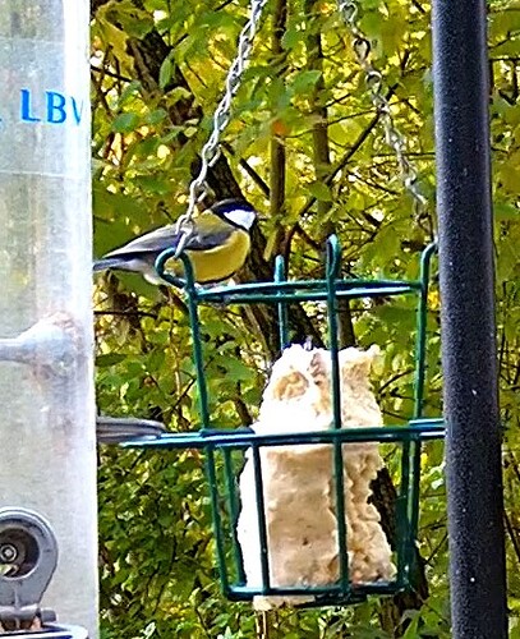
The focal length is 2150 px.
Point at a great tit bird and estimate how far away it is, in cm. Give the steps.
Pixel: (201, 246)
Edges: (95, 270), (249, 230)
Size in the image = √((249 − 95)² + (270 − 230)²) = 159 px
Real size ≈ 13.9 cm
Distance = focal length × real size / size in the image = 2150 × 13.9 / 159 = 188.0 cm
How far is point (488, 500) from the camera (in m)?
1.040
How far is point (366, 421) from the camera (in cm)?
121.1
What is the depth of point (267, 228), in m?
2.131
